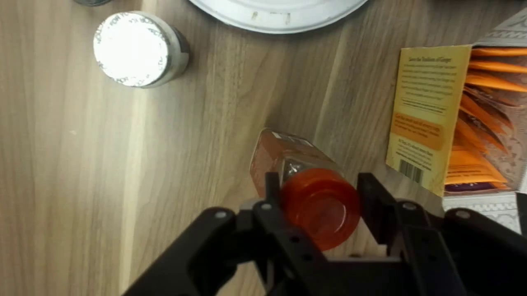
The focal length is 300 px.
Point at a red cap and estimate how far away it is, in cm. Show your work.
Location: (319, 196)
Opposite edges: (292, 176), (352, 232)
Apparent size = sqrt((352 - 292)**2 + (232 - 176)**2) = 82 px
Real size ~ 4.3 cm
Distance = focal length * real size / apparent size = 300 * 4.3 / 82 = 15.7 cm
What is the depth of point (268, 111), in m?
0.272
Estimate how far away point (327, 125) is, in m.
0.284
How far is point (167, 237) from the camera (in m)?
0.297
